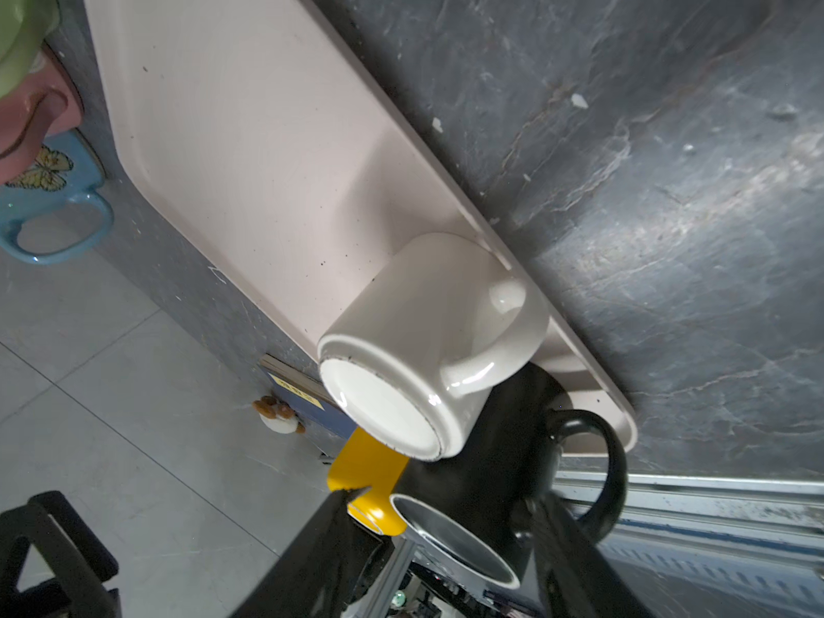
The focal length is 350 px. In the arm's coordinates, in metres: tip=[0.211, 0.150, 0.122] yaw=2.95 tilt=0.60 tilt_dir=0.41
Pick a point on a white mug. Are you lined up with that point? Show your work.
White mug: pixel (425, 311)
Where the gripper would land if it went straight down: (527, 345)
Gap right in the image ≈ -0.045 m
Gap up in the image ≈ -0.004 m
Image right, in the arm's axes = (cos(yaw), sin(yaw)) = (cos(2.95), sin(2.95)) = (-0.982, 0.190)
Image up, in the arm's axes = (-sin(yaw), cos(yaw)) = (-0.190, -0.982)
Move = gap right × image right + gap up × image up = -0.045 × (-0.982, 0.190) + (-0.004) × (-0.190, -0.982) = (0.045, -0.005) m
New position = tip + move = (0.211, 0.150) + (0.045, -0.005) = (0.256, 0.145) m
Length of the move = √(0.045² + (-0.005)²) = 0.045 m
Lined up (within 0.02 m)? 0.045 ≥ 0.02, so no
